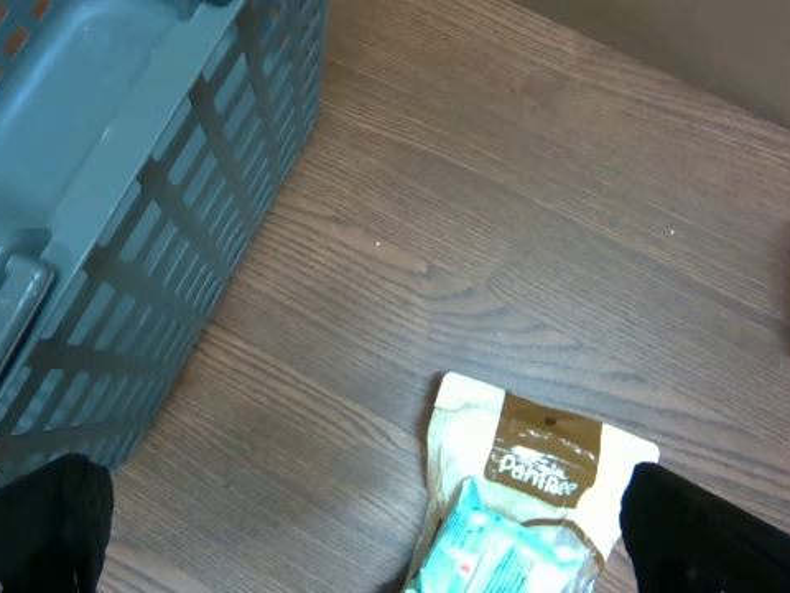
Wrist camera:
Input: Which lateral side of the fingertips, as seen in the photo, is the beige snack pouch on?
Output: right
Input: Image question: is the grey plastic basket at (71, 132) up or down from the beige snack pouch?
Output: up
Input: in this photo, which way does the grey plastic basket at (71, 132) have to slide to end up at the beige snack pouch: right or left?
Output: right
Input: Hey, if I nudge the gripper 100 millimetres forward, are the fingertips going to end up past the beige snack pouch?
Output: no
